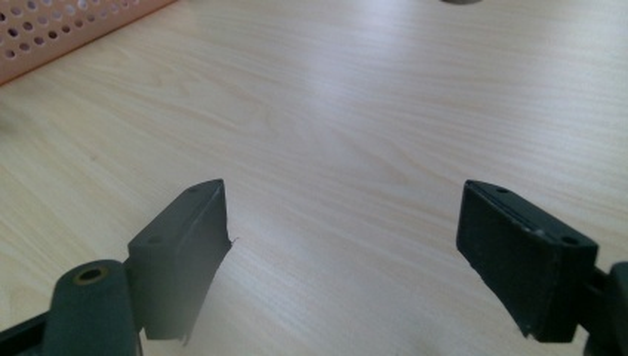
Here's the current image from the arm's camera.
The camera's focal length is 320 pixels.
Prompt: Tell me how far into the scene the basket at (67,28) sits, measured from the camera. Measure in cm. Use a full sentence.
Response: The distance between the lens and the basket at (67,28) is 36.4 centimetres.

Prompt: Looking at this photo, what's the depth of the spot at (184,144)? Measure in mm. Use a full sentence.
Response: The estimated depth of the spot at (184,144) from the camera is 237 millimetres.

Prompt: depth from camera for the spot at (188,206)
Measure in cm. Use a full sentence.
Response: The distance from the camera to the spot at (188,206) is 8.1 centimetres.

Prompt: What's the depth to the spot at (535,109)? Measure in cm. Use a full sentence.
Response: Seen from the camera, the spot at (535,109) lies at a depth of 21.9 centimetres.

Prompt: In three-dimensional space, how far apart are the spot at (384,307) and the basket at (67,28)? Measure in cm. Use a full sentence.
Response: A straight line from the spot at (384,307) to the basket at (67,28) would be 44.4 centimetres long.

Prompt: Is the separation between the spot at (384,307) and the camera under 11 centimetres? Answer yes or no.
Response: No

